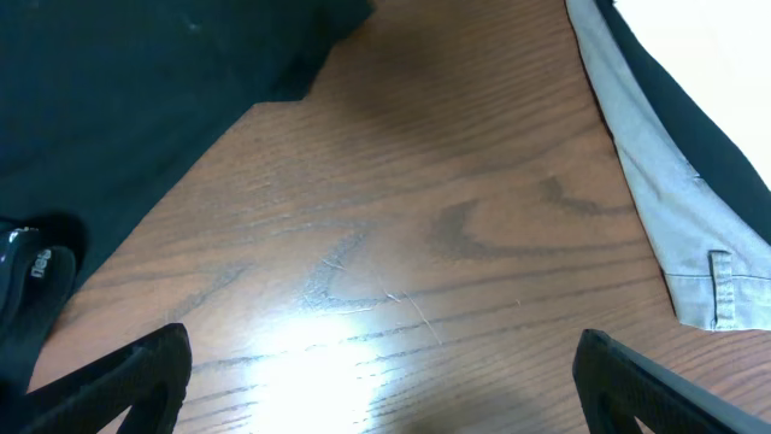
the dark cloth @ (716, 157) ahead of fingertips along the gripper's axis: 15 centimetres
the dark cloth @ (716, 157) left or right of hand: right
